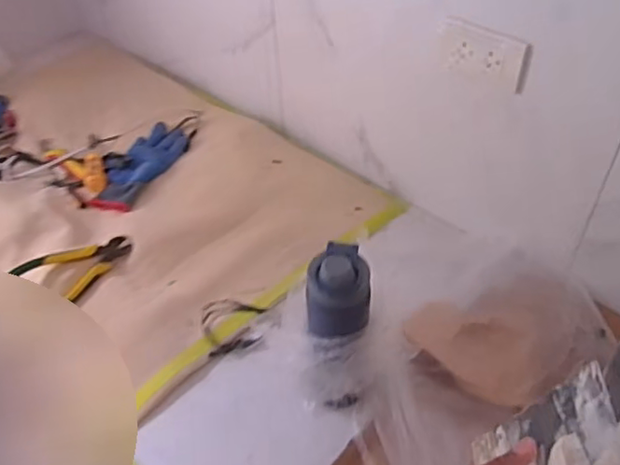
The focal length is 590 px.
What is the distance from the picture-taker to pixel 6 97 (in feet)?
4.453

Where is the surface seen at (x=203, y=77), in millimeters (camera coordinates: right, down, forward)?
(-235, -341, 1316)

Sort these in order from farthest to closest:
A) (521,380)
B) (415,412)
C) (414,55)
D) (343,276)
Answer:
1. (414,55)
2. (521,380)
3. (415,412)
4. (343,276)

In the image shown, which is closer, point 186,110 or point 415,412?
point 415,412

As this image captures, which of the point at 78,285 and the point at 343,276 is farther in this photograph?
the point at 78,285

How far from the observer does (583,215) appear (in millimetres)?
818

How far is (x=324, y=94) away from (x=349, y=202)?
0.208 m

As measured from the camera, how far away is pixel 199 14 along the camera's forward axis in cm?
118.4

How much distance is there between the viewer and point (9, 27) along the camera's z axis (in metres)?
1.528

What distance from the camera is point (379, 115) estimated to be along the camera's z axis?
3.338ft

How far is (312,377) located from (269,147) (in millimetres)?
573

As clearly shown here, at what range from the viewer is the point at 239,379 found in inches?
32.81

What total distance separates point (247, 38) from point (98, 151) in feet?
1.225

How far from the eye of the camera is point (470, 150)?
0.908 meters

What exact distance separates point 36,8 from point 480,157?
1.244 m

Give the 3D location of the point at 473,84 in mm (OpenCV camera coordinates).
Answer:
(232, -209, 826)

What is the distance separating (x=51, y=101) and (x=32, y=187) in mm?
299

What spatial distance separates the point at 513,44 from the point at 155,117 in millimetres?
790

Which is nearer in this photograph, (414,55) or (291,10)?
(414,55)

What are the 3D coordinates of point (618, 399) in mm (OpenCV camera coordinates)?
(371, 200, 694)

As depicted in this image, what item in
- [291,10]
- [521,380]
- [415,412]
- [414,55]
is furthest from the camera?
[291,10]

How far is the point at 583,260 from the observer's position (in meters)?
0.864

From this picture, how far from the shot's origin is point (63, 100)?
4.374 ft
